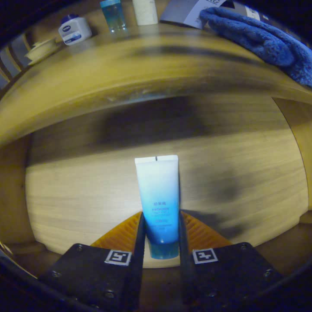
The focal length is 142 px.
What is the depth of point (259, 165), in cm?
17.1
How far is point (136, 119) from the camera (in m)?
0.200
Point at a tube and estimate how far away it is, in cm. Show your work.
Position in the image: (159, 195)
Opposite edges: (142, 209), (179, 205)
Apparent size = √((179 - 142)² + (209 - 205)²) = 37 px
Real size ≈ 3.6 cm
Depth = focal length × real size / apparent size = 142 × 3.6 / 37 = 13.8 cm
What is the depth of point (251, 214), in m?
0.152
